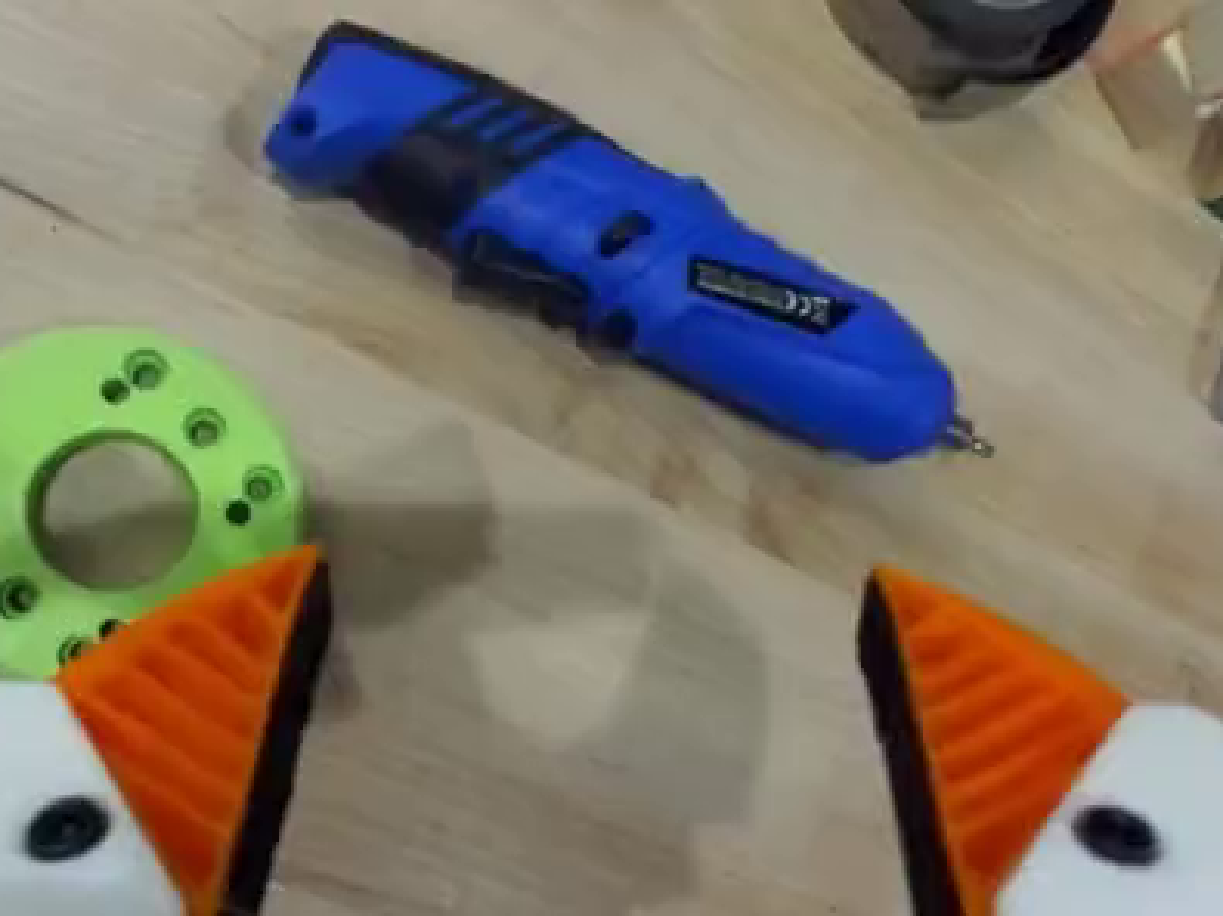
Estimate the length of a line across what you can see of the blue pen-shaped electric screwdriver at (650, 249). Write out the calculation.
True span ≈ 4.7 cm
Opposite edges: (603, 344), (685, 181)
Span in pixels = √((685 − 603)² + (344 − 181)²) = 182 px
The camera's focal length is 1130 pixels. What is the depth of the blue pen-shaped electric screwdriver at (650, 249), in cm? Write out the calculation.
Depth = focal length × true span / span in pixels = 1130 × 4.7 / 182 = 29.2 cm
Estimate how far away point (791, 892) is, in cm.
34.6
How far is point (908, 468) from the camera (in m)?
0.367
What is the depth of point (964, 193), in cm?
37.9
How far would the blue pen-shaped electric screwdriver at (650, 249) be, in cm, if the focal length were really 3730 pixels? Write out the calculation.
Depth = focal length × true span / span in pixels = 3730 × 4.7 / 182 = 96.3 cm
